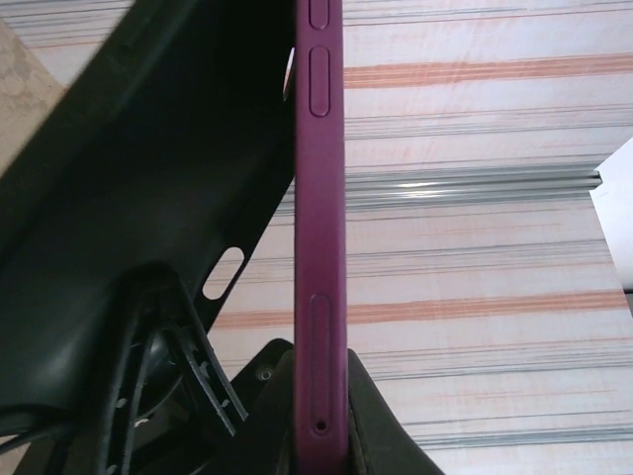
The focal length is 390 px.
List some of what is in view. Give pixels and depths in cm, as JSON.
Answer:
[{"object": "black phone case", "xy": [148, 198], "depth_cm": 8.6}, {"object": "purple phone", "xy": [319, 237], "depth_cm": 7.1}]

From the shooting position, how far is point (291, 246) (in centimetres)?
78.4

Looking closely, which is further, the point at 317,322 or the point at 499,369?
the point at 499,369

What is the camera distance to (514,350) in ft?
2.32

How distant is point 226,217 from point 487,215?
2.606 feet

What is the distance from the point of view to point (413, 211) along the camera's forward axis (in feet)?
2.66

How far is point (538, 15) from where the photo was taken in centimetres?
46.8

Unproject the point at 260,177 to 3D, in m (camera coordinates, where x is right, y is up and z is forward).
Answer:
(-0.016, 0.017, 0.118)

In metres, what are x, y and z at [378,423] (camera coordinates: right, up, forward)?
(0.011, -0.032, 0.065)

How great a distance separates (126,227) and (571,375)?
829 mm

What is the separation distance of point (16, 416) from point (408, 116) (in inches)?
24.99

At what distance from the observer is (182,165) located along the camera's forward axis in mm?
90

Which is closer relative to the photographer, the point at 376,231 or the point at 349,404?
the point at 349,404

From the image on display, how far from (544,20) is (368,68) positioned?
0.728 ft

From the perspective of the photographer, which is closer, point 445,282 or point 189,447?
point 189,447

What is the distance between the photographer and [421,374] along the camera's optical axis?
69.3cm

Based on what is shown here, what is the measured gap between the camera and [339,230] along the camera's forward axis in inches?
2.81

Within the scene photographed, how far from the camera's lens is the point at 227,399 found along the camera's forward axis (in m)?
0.12
